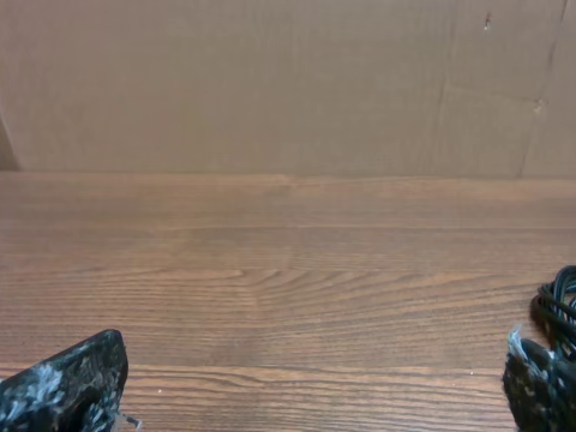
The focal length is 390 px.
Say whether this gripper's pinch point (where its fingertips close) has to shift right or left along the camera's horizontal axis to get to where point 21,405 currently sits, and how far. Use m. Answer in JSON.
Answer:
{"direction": "left", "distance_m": 0.050}

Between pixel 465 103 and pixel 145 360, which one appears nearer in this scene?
pixel 145 360

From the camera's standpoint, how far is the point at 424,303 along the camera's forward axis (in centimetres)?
35.4

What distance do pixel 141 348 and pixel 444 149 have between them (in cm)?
49.5

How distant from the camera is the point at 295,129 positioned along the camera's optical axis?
598 millimetres

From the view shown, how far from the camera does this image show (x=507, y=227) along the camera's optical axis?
46.1 cm

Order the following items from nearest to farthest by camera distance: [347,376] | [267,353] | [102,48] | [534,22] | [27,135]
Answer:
[347,376] → [267,353] → [534,22] → [102,48] → [27,135]

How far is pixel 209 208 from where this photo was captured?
53.9 cm

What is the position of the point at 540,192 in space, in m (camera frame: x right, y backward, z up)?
(0.370, -0.539, 0.034)

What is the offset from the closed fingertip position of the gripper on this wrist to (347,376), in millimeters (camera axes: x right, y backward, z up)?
(38, -197, -87)

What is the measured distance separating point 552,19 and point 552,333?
1.404 feet

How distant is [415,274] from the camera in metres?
0.39

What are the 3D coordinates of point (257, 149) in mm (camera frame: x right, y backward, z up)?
(-47, -620, 105)

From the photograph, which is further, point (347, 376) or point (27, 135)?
point (27, 135)

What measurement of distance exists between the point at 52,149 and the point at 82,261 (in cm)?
30.7

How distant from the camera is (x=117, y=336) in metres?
0.10

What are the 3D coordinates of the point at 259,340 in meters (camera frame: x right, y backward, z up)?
(-0.023, -0.329, -0.104)

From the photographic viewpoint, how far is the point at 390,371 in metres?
0.29

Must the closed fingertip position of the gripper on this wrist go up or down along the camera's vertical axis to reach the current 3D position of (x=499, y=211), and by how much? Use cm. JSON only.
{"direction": "up", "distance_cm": 3.9}

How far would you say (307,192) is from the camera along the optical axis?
0.57 metres

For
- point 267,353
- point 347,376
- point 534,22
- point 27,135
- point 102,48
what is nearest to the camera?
point 347,376

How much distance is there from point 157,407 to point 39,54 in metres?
0.54

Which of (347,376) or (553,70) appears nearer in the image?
(347,376)

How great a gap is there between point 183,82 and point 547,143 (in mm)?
558

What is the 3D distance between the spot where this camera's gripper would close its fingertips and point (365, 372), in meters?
0.22

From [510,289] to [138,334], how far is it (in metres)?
0.35

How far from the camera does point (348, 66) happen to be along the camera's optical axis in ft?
1.79
